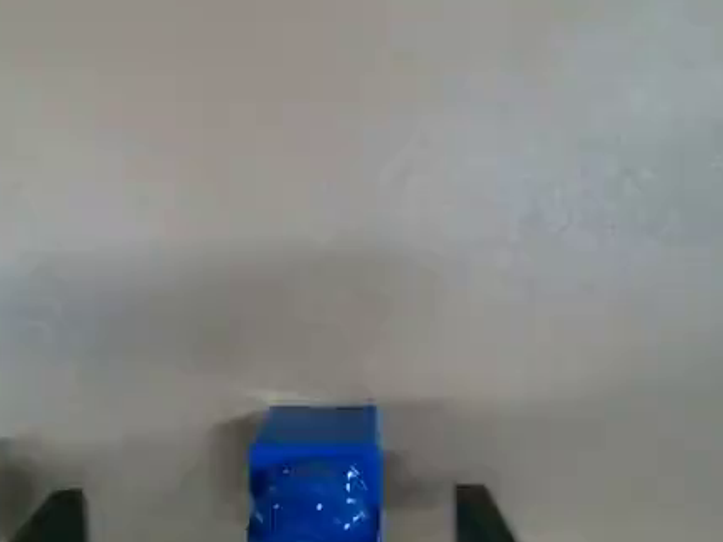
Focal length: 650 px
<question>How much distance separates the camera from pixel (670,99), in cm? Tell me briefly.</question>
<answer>Roughly 18.4 cm.</answer>
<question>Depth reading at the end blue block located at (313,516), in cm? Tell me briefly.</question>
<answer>I'd say 14.1 cm.</answer>
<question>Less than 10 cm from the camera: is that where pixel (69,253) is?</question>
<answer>no</answer>
